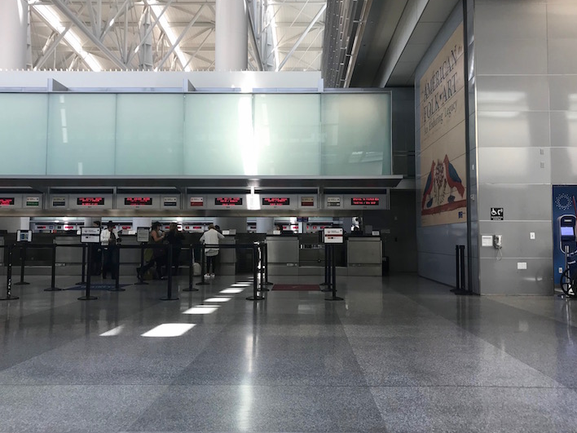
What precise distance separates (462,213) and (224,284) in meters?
6.51

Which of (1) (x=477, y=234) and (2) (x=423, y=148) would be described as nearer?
(1) (x=477, y=234)

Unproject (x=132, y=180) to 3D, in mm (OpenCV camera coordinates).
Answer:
(-4697, -1083, 15359)

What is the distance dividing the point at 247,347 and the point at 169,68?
4364 cm

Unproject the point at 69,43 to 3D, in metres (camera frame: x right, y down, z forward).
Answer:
(-15.64, -12.37, 36.39)

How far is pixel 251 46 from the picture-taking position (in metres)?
32.8

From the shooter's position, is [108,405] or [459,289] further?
[459,289]

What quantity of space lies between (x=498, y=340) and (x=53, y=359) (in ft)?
15.9

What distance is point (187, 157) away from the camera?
15.4 metres

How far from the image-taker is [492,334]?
247 inches

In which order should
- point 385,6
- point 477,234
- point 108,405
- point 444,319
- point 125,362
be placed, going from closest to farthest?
point 108,405 → point 125,362 → point 444,319 → point 477,234 → point 385,6

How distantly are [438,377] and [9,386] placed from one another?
3489 mm

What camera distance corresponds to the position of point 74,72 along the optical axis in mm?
16327

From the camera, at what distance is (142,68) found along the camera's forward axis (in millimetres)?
28826

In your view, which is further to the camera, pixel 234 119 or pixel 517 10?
pixel 234 119

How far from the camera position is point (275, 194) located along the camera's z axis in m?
16.2

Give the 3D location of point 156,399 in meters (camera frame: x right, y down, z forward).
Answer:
(-0.95, 1.33, 3.73)

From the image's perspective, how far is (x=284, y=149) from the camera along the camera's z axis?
50.6ft

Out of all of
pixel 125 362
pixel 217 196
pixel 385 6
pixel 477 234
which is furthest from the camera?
pixel 217 196

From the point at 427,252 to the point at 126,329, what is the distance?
10.6 meters

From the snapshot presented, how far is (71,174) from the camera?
50.5 ft

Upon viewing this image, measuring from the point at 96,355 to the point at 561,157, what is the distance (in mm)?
10009

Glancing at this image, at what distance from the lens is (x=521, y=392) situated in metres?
3.87
